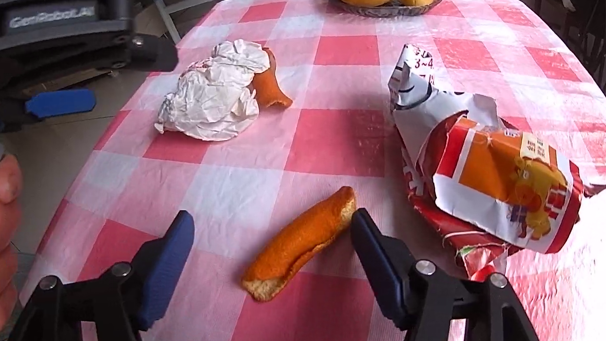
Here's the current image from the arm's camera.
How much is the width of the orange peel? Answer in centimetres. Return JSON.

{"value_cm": 1.8}

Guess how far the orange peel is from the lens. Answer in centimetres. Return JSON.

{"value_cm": 10.9}

